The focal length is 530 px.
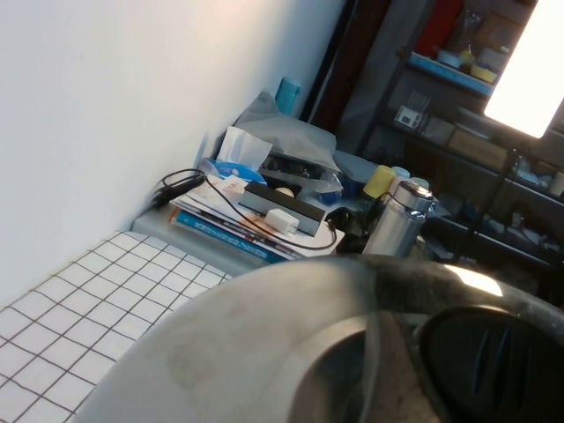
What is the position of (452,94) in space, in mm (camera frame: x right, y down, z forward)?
(421, -302, 1300)

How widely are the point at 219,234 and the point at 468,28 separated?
35.76 inches

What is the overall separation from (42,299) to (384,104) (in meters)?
0.935

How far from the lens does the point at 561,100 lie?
814 mm

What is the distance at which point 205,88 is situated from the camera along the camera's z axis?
0.789 metres

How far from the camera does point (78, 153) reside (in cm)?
57.7

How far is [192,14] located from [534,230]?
1.331 meters

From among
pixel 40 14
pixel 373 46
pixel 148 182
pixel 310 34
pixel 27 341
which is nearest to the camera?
pixel 40 14

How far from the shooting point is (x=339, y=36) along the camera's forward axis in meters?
1.359

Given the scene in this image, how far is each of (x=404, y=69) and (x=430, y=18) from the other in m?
0.126

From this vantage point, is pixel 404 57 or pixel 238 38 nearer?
pixel 238 38

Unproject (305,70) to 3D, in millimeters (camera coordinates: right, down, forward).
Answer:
(62, -347, 1242)

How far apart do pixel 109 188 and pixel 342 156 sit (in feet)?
1.515

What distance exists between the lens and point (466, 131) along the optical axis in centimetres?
130.7

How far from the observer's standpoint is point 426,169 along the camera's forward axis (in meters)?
1.330

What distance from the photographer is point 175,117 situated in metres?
0.745

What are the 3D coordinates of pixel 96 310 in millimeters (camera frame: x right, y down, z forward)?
(-214, 108, 629)

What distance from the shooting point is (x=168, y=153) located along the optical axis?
2.536 ft

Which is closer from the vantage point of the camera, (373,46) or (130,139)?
(130,139)

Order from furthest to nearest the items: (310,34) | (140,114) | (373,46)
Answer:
1. (373,46)
2. (310,34)
3. (140,114)

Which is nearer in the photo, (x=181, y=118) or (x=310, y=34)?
(x=181, y=118)

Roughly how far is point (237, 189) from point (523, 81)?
1.579 feet

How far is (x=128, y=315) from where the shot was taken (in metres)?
0.635
